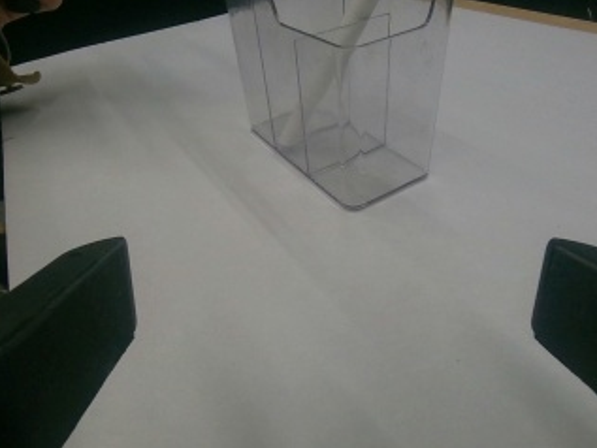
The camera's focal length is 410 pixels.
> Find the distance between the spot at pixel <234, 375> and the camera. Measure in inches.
6.0in
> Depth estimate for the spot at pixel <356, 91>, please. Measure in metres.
0.177m
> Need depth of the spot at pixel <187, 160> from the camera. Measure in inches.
10.9in
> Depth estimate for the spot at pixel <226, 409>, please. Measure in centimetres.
14.4cm
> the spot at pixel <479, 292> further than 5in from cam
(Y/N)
Y
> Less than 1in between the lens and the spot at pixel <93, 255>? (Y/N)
N
